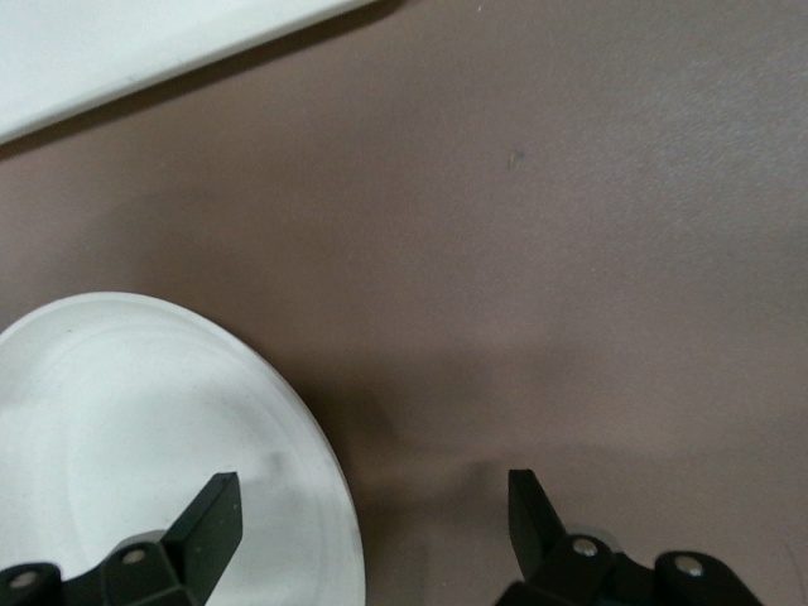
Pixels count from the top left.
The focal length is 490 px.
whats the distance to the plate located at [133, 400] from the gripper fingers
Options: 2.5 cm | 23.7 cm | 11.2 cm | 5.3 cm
11.2 cm
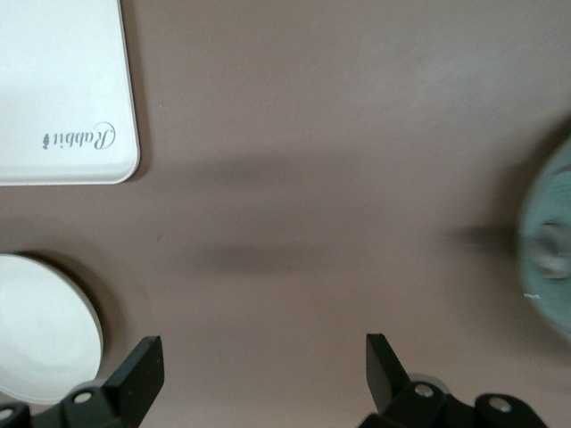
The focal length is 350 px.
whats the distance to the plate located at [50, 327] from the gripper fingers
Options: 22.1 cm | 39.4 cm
39.4 cm
